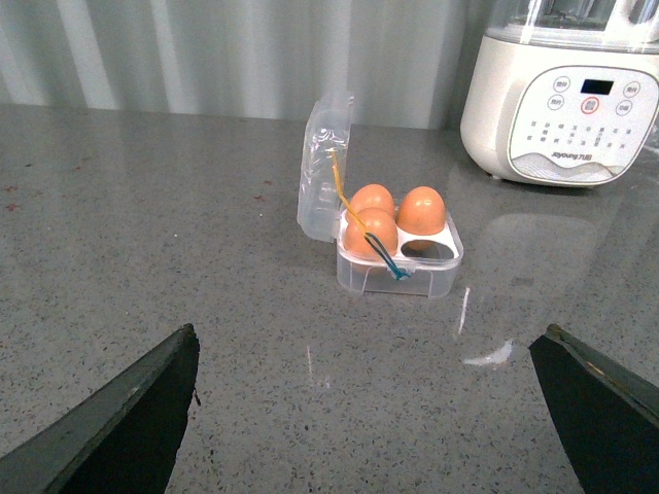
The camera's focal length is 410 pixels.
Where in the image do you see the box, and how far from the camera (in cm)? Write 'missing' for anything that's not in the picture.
(401,267), 30.8 centimetres

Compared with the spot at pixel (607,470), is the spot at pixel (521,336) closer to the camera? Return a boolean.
False

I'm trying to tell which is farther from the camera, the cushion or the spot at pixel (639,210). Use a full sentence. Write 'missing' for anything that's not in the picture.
missing

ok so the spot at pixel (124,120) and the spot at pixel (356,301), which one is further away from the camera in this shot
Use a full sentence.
Between the spot at pixel (124,120) and the spot at pixel (356,301), the more distant from the lens is the spot at pixel (124,120).

